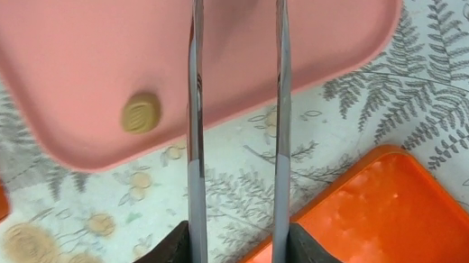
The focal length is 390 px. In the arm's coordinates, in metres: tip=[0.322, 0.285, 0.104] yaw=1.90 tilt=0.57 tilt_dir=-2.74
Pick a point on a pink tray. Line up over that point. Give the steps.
Pink tray: at (80, 24)
Where the gripper would land: (250, 164)
Gap right in the image ≈ -0.095 m
Gap up in the image ≈ 0.083 m
Image right, in the arm's axes = (cos(yaw), sin(yaw)) = (cos(1.90), sin(1.90)) = (-0.323, 0.946)
Image up, in the arm's axes = (-sin(yaw), cos(yaw)) = (-0.946, -0.323)
Move = gap right * image right + gap up * image up = -0.095 * (-0.323, 0.946) + 0.083 * (-0.946, -0.323) = (-0.048, -0.117) m
Goal = tip + move = (0.322, 0.285) + (-0.048, -0.117) = (0.274, 0.168) m
Distance to move = sqrt((-0.048)^2 + (-0.117)^2) = 0.126 m
Lined up before moving (within 0.02 m)? 0.126 >= 0.02, so no
